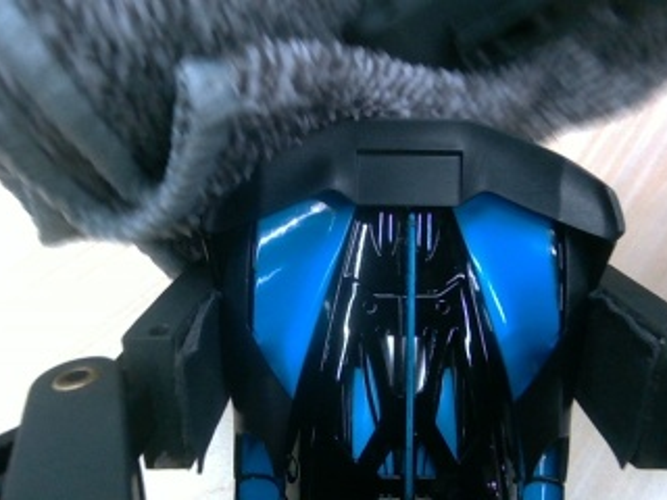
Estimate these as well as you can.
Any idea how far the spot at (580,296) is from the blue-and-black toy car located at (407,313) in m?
0.029 m
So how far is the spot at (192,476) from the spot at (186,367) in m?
0.124 m
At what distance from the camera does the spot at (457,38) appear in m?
0.077 m
